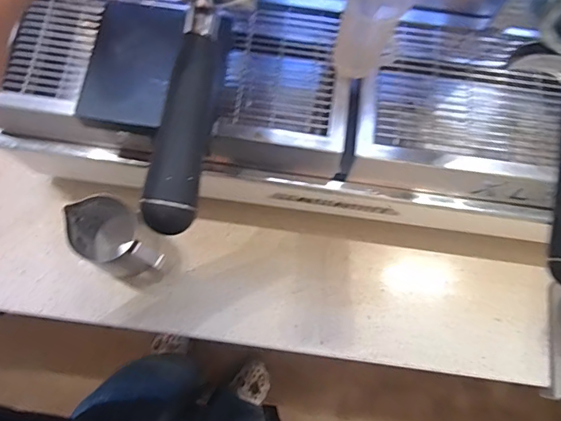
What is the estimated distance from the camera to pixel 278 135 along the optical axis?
1.348ft

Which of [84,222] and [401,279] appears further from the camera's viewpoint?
[401,279]

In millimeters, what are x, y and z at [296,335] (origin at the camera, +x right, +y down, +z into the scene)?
(19, 150, 516)

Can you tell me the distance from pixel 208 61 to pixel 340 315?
35.2cm

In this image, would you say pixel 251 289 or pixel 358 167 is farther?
pixel 251 289

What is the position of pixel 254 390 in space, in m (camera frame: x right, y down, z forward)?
(-0.073, 0.488, 1.159)

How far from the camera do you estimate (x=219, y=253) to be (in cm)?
53.5

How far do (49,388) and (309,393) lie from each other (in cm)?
78.1

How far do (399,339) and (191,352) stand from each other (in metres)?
0.825

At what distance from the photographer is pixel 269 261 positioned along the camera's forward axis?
1.764 ft

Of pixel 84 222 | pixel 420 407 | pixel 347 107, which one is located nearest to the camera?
pixel 347 107

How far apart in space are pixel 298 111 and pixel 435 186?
0.159 meters

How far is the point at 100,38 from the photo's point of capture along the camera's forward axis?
1.293 feet

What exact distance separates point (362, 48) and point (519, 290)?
354 millimetres

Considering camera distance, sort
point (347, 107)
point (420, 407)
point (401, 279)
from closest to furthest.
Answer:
1. point (347, 107)
2. point (401, 279)
3. point (420, 407)

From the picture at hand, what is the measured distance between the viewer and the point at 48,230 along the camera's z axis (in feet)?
1.727

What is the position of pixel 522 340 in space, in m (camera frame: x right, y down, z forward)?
(0.289, 0.156, 0.524)

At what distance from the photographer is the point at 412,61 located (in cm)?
43.8

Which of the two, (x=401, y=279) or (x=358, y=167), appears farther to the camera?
(x=401, y=279)

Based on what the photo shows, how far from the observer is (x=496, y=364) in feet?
1.686

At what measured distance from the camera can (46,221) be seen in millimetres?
528

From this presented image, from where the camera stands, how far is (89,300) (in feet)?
1.687

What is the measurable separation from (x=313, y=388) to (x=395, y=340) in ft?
2.376
